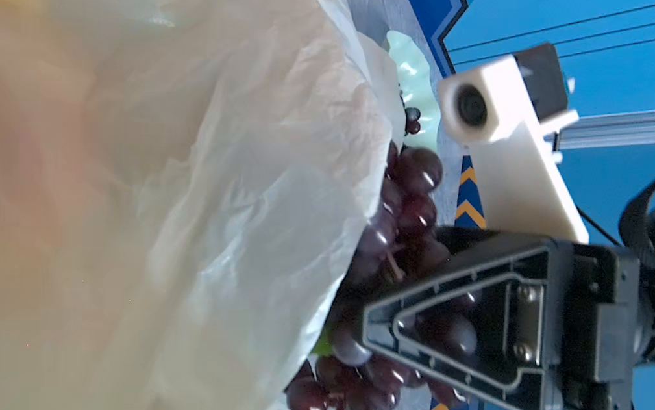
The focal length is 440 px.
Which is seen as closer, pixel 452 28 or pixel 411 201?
pixel 411 201

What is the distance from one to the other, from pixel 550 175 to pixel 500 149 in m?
0.023

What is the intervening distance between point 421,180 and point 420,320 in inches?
2.05

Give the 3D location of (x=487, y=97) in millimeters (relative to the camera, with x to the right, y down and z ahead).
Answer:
(67, -43, 189)

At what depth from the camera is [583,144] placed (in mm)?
961

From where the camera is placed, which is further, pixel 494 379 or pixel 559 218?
pixel 559 218

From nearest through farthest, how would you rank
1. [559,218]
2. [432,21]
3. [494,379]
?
[494,379] → [559,218] → [432,21]

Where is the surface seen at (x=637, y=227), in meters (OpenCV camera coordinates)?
(0.155, 0.010, 0.232)

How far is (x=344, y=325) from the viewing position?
0.159 m

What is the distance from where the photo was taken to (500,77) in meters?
0.189

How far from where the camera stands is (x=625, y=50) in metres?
0.790

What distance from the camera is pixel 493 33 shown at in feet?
2.679

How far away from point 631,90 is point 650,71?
2.07 inches

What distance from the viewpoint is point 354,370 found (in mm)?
184

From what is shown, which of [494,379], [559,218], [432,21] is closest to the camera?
[494,379]

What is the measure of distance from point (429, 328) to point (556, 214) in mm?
73

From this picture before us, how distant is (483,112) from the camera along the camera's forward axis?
197 millimetres

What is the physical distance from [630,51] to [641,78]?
0.240 feet

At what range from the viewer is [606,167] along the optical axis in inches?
36.54

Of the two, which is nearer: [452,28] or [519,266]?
[519,266]

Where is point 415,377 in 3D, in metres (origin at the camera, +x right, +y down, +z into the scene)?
(0.034, 0.064, 0.179)

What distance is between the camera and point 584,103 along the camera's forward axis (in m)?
0.922

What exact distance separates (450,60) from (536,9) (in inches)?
7.04
